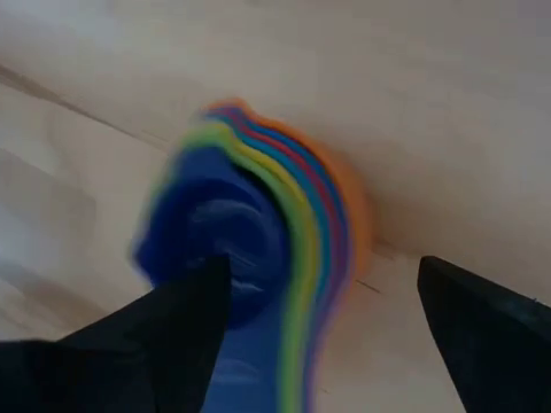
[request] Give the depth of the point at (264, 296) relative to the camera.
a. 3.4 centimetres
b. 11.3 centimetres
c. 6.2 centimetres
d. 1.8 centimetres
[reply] b. 11.3 centimetres
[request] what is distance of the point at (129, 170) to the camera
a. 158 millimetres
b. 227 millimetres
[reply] b. 227 millimetres
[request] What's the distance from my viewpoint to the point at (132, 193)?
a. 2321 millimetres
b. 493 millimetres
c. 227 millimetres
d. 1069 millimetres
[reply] c. 227 millimetres
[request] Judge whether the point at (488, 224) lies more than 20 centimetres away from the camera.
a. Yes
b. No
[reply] b. No
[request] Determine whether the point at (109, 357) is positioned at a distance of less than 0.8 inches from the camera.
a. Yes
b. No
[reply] b. No
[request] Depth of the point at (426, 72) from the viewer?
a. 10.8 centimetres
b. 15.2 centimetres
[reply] b. 15.2 centimetres
